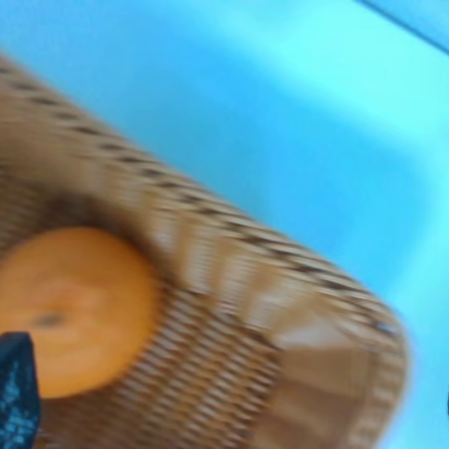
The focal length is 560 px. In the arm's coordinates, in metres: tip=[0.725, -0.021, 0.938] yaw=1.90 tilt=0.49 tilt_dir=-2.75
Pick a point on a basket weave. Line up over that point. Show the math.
Basket weave: pixel (274, 353)
Going straight down, the gripper lands at: (242, 317)
Gap right in the image: about 0.019 m
Gap up in the image: about -0.022 m
Image right, in the arm's axes = (cos(yaw), sin(yaw)) = (cos(1.90), sin(1.90)) = (-0.323, 0.946)
Image up, in the arm's axes = (-sin(yaw), cos(yaw)) = (-0.946, -0.323)
Move = gap right * image right + gap up * image up = 0.019 * (-0.323, 0.946) + (-0.022) * (-0.946, -0.323) = (0.015, 0.025) m
Goal = tip + move = (0.725, -0.021) + (0.015, 0.025) = (0.740, 0.004) m
Distance to move = sqrt(0.015^2 + 0.025^2) = 0.029 m
Lined up to begin with (within 0.02 m)? 0.029 >= 0.02, so no
